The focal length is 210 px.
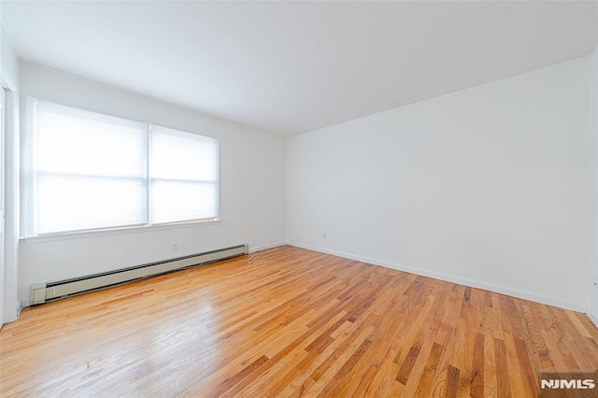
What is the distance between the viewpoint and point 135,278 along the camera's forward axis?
2.86m

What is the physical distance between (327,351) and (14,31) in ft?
12.5

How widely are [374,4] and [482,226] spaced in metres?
2.83

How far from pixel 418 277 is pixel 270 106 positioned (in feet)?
11.5

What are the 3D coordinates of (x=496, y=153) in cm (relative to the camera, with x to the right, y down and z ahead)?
(250, -57, 262)

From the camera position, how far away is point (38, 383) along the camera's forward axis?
1.30 metres

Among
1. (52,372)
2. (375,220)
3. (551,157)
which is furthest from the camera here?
(375,220)

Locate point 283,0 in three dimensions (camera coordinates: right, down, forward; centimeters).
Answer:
(-11, -147, 153)

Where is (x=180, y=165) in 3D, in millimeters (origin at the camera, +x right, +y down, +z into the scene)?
(-1980, -556, 3467)

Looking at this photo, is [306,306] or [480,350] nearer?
[480,350]

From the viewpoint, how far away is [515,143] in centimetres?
251

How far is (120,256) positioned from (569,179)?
547cm

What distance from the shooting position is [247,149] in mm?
4355

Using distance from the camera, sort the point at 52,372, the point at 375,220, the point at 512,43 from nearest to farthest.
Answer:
the point at 52,372 < the point at 512,43 < the point at 375,220

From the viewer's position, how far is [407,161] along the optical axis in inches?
131

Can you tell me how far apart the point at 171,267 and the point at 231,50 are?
3066 millimetres

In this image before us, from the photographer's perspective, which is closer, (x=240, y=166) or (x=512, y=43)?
(x=512, y=43)

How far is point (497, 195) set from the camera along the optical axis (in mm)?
2615

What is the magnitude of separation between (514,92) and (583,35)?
0.65 m

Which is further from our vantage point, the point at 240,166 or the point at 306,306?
the point at 240,166

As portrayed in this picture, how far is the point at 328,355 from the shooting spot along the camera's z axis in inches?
61.3

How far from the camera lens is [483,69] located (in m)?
2.37

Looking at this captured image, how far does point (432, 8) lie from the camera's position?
1585 mm
